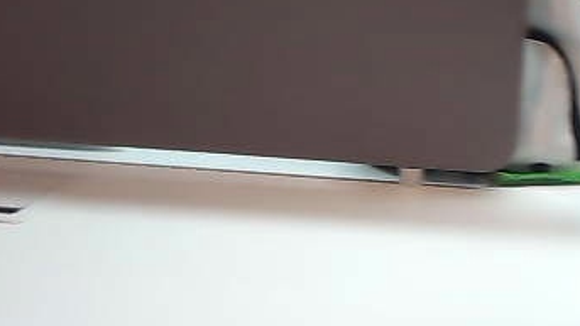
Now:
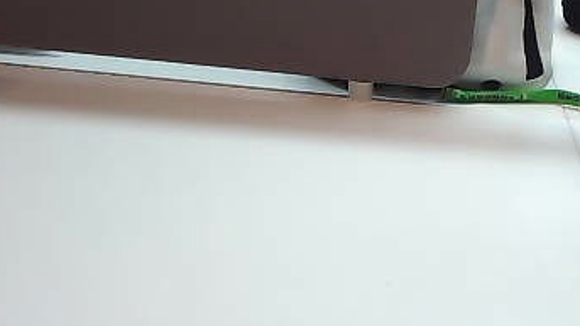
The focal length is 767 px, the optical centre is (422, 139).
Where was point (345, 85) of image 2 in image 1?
[396, 171]
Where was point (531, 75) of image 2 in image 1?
[579, 156]
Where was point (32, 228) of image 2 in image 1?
[103, 325]
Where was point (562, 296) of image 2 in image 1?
out of view
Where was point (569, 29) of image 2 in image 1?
out of view
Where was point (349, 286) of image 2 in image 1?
out of view
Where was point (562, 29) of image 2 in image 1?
out of view
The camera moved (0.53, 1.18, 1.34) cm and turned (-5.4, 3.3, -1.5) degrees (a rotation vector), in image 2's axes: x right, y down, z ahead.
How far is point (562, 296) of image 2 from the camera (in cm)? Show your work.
Same point in image 1: out of view, so can't triangulate
Depth ~ 45.0 cm
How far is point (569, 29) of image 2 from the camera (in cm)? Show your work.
Same point in image 1: out of view, so can't triangulate
Depth ~ 107.6 cm
